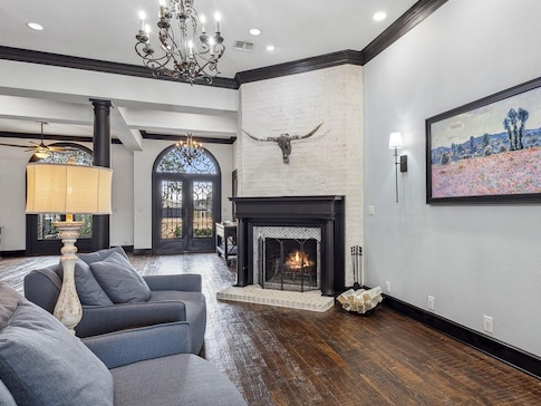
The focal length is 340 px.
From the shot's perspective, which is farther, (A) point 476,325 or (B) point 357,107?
(B) point 357,107

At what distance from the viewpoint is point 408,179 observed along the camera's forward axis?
12.1ft

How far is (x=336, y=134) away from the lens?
464cm

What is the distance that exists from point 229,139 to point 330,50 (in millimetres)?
5622

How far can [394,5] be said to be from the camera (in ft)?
11.4

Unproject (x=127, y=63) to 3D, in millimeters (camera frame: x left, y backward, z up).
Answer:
(2021, -5089, 2011)

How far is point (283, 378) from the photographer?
2.51 m

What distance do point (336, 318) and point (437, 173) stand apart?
6.25 ft

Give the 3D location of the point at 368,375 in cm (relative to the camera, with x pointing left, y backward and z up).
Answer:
(-73, -249, -127)

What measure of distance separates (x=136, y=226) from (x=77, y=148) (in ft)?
8.46

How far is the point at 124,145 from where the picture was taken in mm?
9241

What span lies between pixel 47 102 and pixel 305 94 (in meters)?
4.84

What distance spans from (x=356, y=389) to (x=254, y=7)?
3.65 meters

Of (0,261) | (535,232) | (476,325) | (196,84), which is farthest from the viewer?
(0,261)

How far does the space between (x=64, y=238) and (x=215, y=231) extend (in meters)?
7.62

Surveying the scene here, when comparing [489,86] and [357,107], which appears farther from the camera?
[357,107]

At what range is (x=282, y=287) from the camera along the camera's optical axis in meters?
4.86

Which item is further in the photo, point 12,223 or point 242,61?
point 12,223

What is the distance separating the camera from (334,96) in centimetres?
465

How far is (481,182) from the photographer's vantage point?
2707 millimetres

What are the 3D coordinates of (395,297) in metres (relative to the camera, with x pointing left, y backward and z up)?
(-1.48, -3.93, -1.11)

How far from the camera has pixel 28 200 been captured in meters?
1.88

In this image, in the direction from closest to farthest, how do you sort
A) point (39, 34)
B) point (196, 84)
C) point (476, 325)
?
point (476, 325) → point (39, 34) → point (196, 84)
